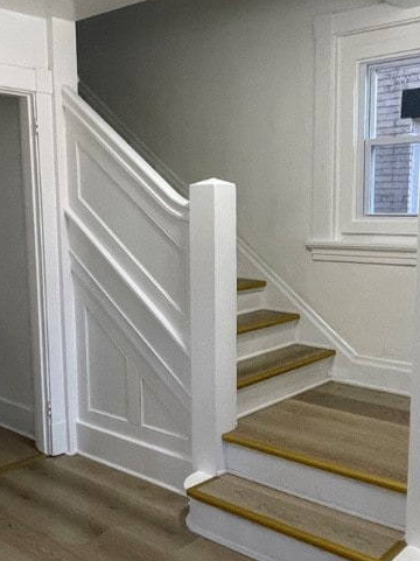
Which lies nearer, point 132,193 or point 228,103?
point 132,193

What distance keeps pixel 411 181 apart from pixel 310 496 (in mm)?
1756

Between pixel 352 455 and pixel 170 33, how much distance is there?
114 inches

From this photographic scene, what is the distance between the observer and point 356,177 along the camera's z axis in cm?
357

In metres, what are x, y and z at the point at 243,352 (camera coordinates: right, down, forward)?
(0.18, 0.39, 3.51)

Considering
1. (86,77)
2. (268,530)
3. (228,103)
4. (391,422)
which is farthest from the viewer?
(86,77)

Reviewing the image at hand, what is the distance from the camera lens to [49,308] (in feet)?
11.5

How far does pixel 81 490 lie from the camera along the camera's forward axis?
3.20 meters

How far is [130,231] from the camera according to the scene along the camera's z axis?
3270 mm

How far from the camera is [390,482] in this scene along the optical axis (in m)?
2.43

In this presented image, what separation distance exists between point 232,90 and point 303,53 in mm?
507

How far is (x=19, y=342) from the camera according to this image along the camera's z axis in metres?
3.90

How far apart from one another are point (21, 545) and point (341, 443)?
1.43m

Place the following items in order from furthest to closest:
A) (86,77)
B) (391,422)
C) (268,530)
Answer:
(86,77) > (391,422) > (268,530)

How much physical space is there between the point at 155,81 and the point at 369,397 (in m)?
2.48

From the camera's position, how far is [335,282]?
367cm

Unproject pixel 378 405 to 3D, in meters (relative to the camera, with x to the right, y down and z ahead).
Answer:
(0.85, 0.63, 3.27)

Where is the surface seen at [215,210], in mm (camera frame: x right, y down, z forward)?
(22, -294, 2753)

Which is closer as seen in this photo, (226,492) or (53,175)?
(226,492)

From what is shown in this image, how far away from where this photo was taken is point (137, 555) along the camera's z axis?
8.56 feet

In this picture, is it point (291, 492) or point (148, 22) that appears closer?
point (291, 492)

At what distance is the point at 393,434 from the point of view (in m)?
2.89

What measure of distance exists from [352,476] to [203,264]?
3.50 ft
